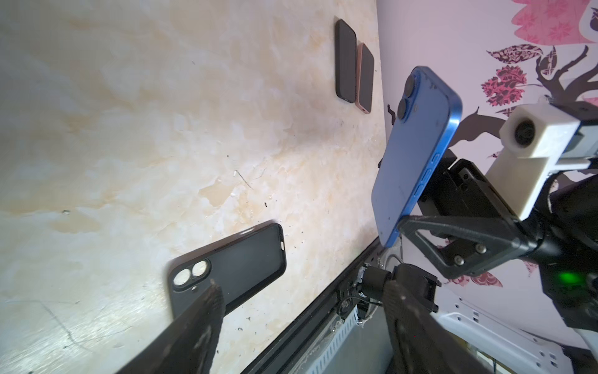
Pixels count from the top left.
Hit the blue-edged phone from its right side, as seen in the image: would it move toward the picture's middle?

Yes

Swinging the camera right or left would put the blue-edged phone farther from the centre of view. Which is it?

Left

